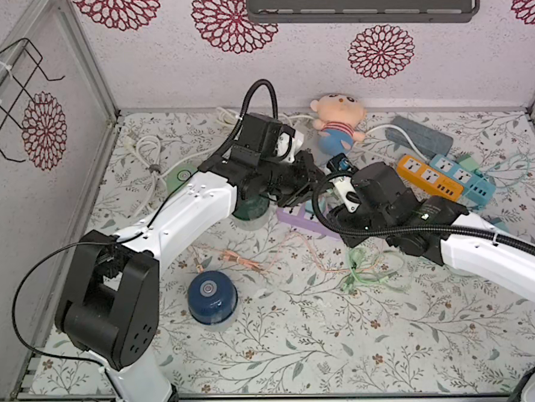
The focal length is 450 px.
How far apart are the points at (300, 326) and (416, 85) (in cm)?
70.9
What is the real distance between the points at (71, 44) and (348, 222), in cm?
79.7
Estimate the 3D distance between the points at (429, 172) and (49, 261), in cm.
83.6
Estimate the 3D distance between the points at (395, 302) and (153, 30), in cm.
82.7
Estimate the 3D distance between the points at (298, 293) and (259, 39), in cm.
61.0
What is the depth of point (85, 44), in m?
1.084
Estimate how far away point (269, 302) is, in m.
0.906
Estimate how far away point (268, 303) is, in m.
0.902
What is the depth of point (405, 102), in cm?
127.5
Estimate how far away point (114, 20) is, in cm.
106.2
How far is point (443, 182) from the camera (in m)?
1.051
